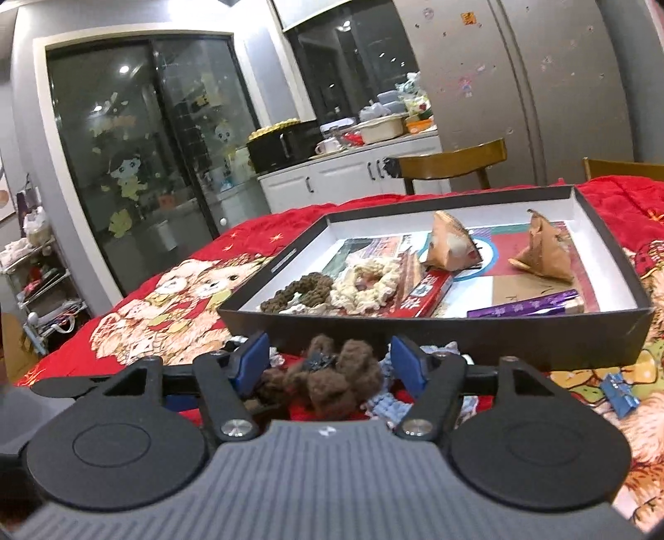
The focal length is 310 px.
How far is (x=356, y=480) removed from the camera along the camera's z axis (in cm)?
4.2

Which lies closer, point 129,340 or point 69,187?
point 129,340

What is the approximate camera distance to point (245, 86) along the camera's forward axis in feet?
7.342

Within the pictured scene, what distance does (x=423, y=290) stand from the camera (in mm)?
229

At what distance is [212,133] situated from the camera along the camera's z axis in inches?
79.02

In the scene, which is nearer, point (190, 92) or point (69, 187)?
point (69, 187)

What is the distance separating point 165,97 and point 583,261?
2.241 meters

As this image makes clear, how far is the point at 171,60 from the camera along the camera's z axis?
1.632 metres

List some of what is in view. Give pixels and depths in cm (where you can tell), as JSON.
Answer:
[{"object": "small blue binder clip", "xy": [621, 389]}, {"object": "light blue scrunchie", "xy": [388, 401], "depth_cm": 15.6}, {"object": "black box", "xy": [457, 337], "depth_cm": 15.6}]

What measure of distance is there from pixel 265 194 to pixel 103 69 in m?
1.531

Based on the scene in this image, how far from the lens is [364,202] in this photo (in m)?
0.544

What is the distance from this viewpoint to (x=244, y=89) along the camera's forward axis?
2250mm

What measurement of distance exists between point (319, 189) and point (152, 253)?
114.2 cm

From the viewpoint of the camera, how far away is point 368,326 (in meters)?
0.181

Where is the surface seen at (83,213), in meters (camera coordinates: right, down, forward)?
(-1.240, -0.253, 1.189)

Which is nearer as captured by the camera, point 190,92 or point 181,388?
point 181,388

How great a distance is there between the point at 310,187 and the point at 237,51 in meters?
1.443

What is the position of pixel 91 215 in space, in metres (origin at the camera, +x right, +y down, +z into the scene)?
(-1.255, -0.254, 1.274)
